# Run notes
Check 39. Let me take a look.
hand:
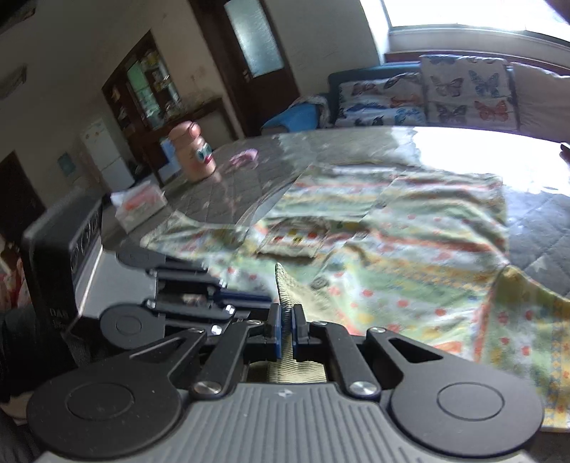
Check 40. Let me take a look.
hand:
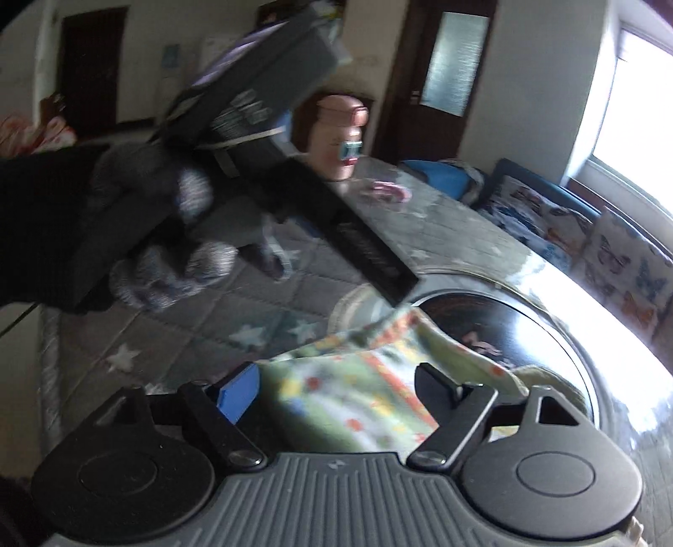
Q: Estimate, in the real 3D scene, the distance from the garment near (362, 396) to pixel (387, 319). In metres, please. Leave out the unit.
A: 0.08
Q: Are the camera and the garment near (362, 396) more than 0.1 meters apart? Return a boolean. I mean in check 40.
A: True
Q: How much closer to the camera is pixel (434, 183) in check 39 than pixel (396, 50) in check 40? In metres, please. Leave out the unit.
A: 1.71
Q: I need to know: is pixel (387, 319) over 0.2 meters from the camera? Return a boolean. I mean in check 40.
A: True
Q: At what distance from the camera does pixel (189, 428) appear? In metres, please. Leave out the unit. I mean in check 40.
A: 0.07
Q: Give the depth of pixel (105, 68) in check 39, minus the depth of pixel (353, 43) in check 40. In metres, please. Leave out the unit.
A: 0.67
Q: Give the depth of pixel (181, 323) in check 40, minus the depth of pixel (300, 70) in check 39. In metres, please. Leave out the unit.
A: -1.65
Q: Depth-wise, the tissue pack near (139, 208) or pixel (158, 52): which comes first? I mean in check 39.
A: tissue pack near (139, 208)
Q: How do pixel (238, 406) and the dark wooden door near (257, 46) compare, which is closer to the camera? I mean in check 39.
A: pixel (238, 406)
